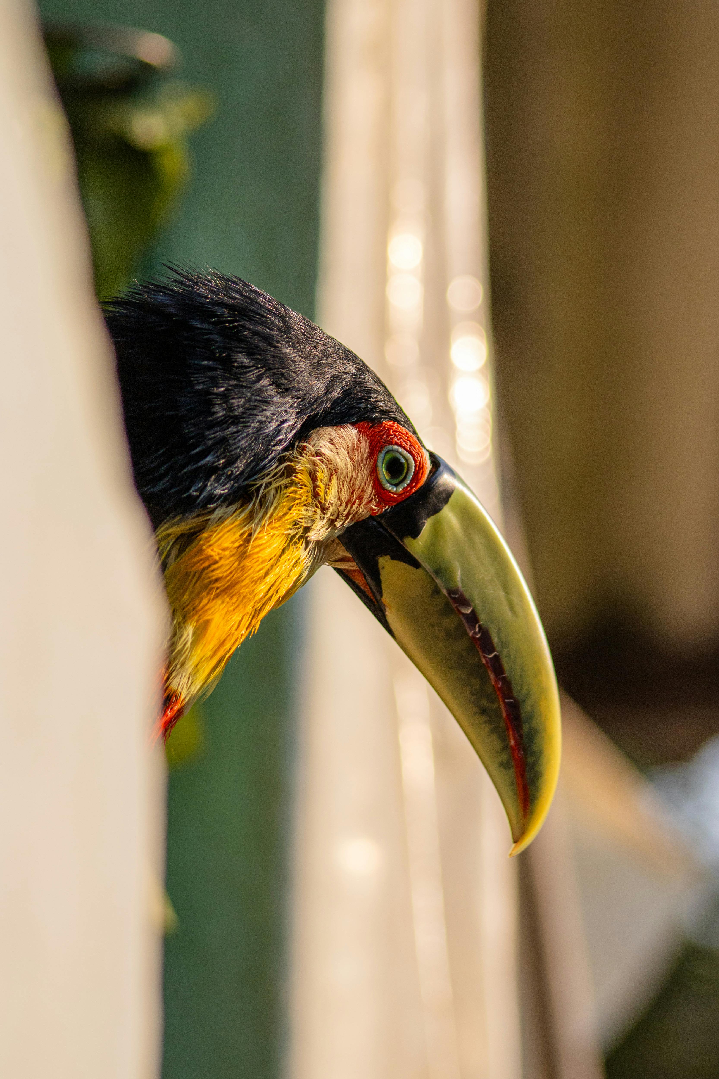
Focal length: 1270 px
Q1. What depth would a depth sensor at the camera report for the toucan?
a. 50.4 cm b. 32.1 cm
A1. b. 32.1 cm

